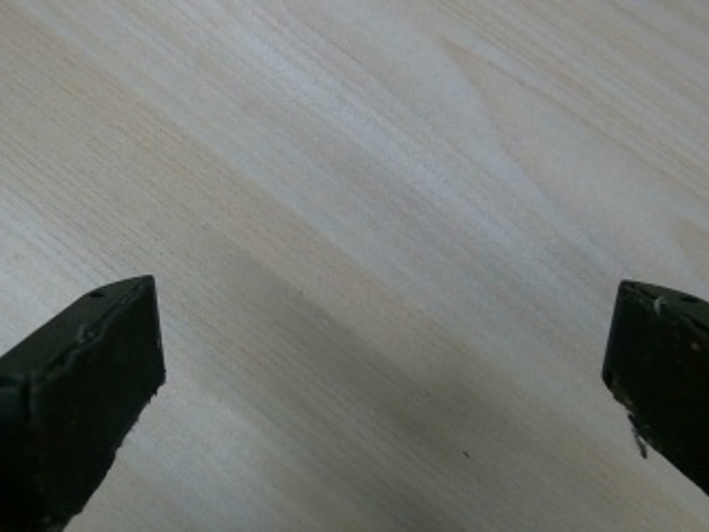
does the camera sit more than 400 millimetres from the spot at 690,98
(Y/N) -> N
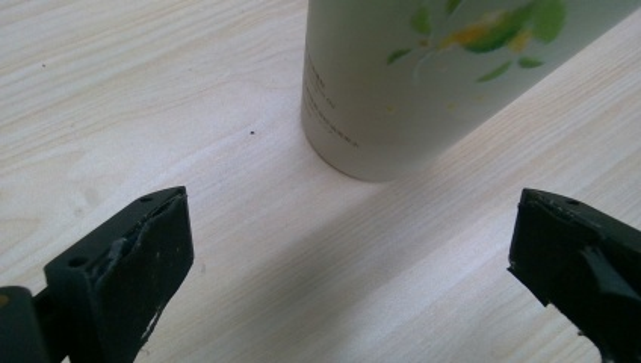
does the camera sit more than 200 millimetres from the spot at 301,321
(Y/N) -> N
